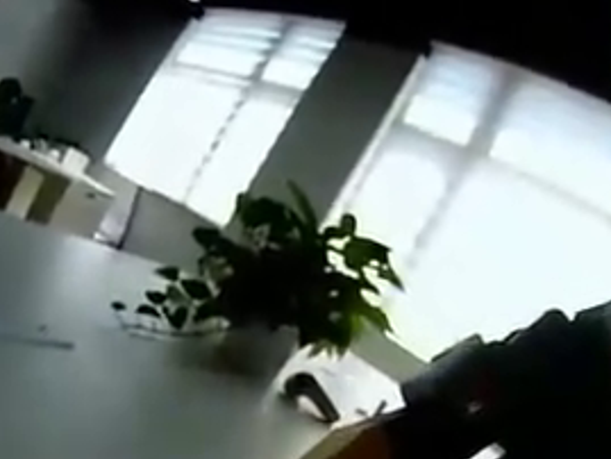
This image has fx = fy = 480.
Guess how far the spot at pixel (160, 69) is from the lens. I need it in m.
4.30 m.

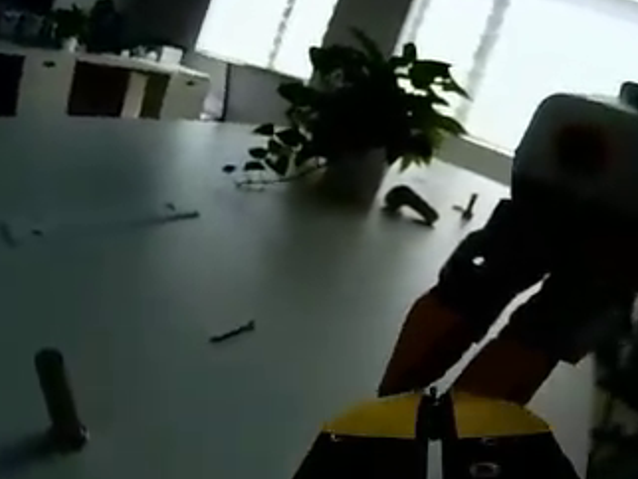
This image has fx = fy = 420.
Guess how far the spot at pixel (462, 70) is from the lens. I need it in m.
2.37 m.

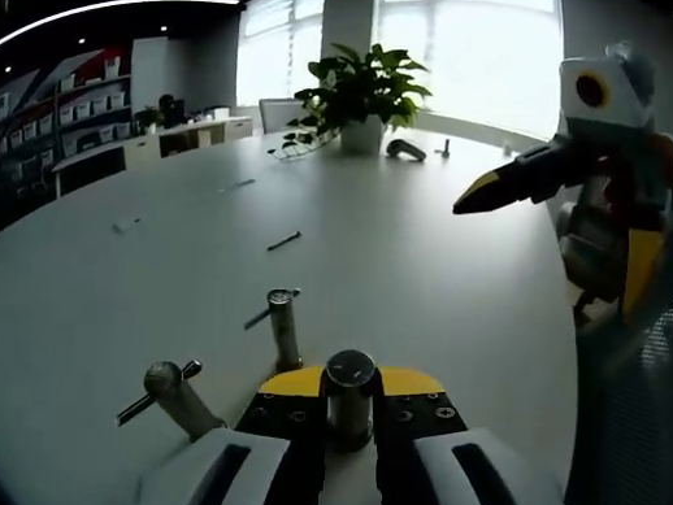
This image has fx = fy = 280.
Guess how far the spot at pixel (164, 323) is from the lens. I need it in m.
0.20 m.

